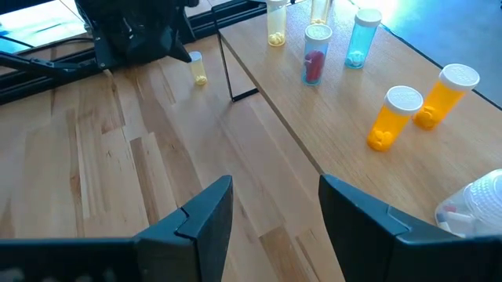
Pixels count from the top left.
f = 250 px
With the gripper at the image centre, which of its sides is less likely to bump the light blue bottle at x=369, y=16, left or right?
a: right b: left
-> b
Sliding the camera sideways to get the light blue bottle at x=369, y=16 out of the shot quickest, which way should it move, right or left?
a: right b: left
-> b
